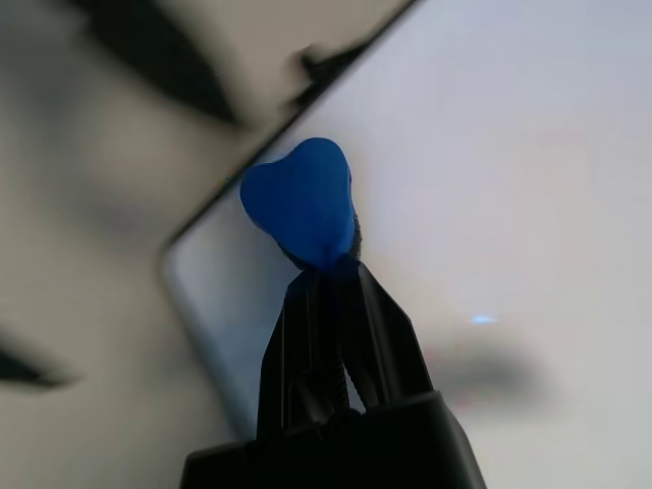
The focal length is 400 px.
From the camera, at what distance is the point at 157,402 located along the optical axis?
0.186 m

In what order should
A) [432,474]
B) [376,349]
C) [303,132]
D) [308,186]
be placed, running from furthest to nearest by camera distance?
1. [303,132]
2. [308,186]
3. [376,349]
4. [432,474]

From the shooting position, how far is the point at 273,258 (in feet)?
0.584

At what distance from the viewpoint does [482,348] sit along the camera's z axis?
0.159 meters

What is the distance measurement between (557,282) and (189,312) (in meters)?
0.156

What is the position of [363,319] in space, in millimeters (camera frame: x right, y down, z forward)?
(10, 18, 94)

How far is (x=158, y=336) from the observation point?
188mm

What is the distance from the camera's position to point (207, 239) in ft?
0.607

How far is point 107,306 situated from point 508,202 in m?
0.185

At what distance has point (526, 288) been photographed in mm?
154

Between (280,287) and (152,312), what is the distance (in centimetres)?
6.4

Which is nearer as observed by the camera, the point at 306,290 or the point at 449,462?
the point at 449,462

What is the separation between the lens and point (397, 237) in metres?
0.166

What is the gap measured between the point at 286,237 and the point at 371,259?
2.10 inches

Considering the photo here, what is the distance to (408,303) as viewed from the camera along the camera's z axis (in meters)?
0.166

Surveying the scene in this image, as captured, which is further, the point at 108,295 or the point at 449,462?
the point at 108,295

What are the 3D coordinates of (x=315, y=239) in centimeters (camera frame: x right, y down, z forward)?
(-0.2, -0.1, 12.4)

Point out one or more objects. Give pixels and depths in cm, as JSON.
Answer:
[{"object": "eraser", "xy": [301, 204], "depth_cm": 12.7}, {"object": "whiteboard", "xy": [509, 204], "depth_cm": 15.4}]
